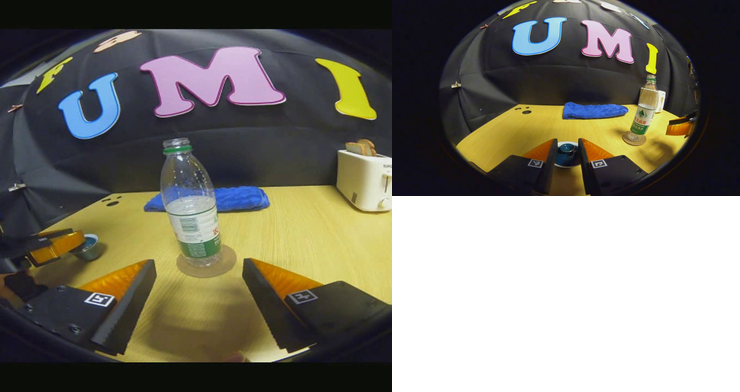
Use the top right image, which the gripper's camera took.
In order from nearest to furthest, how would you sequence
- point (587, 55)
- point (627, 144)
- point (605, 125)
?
point (627, 144), point (605, 125), point (587, 55)

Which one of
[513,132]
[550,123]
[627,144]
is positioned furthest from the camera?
[550,123]

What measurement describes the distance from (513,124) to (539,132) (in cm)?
13.4

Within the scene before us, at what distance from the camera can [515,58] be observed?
0.372m

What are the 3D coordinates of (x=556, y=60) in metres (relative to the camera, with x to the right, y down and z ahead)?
(-0.045, -0.220, 0.398)

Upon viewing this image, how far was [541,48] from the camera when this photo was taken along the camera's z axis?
35.3 cm

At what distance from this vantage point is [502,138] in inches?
7.65

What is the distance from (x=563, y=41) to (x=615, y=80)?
0.376 meters

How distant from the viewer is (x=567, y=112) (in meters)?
0.405

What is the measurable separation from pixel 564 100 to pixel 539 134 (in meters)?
0.292

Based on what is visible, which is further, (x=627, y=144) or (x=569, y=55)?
(x=569, y=55)

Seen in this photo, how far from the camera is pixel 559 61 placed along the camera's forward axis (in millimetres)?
399

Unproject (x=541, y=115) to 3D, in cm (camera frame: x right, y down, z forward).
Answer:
(-12.3, 9.4, 41.7)

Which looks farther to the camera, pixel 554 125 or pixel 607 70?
pixel 607 70

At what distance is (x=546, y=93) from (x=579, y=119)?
0.824 feet

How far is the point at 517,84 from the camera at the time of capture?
459 mm

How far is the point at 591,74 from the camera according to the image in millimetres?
427

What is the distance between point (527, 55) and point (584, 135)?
48.9 centimetres

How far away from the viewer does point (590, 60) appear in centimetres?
39.3

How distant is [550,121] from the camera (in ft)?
1.157

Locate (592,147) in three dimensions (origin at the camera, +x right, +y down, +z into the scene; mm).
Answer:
(40, 82, 107)

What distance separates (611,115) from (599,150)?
319 mm
